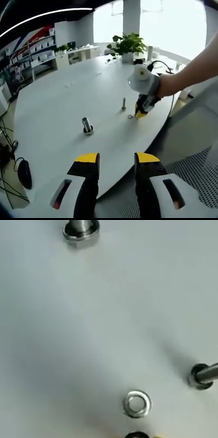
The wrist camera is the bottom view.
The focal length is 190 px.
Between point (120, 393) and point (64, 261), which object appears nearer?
point (120, 393)

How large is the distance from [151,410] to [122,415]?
0.068ft

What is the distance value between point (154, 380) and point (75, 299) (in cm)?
9.2

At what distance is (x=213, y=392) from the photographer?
126 millimetres

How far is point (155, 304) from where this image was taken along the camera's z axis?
6.17 inches

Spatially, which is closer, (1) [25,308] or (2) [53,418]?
(2) [53,418]

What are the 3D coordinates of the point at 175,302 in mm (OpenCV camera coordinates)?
(56, -24, 156)

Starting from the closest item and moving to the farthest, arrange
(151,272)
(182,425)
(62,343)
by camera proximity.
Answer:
(182,425) < (62,343) < (151,272)

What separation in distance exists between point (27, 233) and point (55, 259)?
0.076 metres

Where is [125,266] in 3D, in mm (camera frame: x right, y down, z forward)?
(15, -59, 174)

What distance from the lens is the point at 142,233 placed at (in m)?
0.191

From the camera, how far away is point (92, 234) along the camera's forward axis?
17.5 centimetres

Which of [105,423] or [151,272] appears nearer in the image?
[105,423]

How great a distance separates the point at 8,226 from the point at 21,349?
194 mm

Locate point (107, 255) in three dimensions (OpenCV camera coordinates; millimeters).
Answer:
(-2, -72, 180)

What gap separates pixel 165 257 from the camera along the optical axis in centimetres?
17.6

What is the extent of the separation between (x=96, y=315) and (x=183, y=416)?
0.341 feet

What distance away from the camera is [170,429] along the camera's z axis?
119 millimetres

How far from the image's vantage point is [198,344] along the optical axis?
141mm

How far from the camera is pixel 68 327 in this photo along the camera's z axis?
153 mm

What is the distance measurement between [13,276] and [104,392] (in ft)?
0.487

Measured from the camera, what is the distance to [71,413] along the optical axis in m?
0.128

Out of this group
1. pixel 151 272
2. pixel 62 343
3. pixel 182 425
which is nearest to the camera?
pixel 182 425
